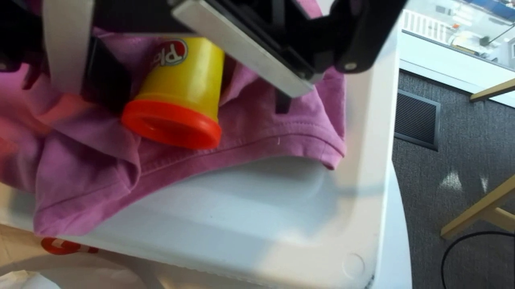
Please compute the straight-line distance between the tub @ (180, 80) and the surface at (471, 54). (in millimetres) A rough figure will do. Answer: 1767mm
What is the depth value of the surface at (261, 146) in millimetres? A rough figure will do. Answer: 174mm
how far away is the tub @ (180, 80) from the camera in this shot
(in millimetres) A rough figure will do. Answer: 136mm
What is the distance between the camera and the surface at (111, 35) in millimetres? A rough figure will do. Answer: 143mm
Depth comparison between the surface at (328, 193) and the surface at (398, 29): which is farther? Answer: The surface at (398, 29)
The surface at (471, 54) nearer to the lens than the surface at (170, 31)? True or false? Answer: False
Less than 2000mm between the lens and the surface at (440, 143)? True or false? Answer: True
